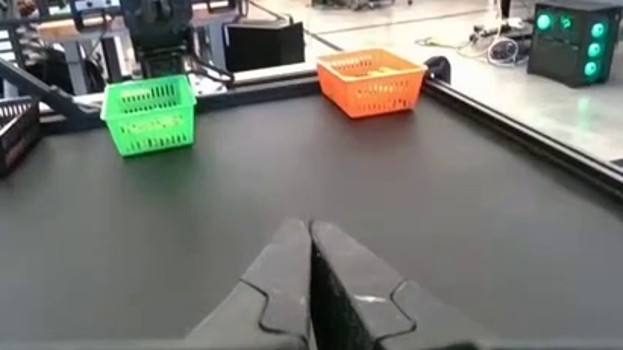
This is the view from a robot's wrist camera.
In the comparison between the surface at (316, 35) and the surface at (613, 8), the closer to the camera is the surface at (613, 8).
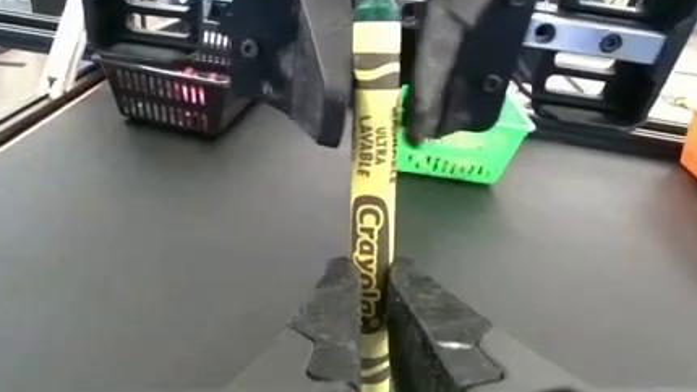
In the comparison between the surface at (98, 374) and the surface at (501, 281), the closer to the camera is the surface at (98, 374).
